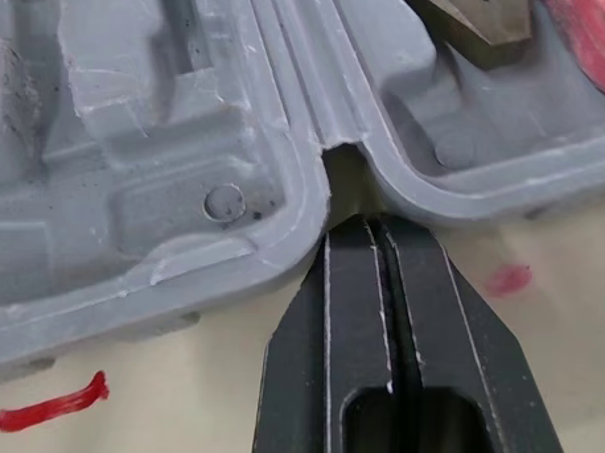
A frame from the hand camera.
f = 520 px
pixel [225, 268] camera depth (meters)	0.079
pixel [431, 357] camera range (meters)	0.061
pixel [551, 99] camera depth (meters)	0.105
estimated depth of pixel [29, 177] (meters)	0.102
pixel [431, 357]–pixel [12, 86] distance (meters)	0.093
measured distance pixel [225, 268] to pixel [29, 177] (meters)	0.051
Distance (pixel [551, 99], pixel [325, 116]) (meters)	0.051
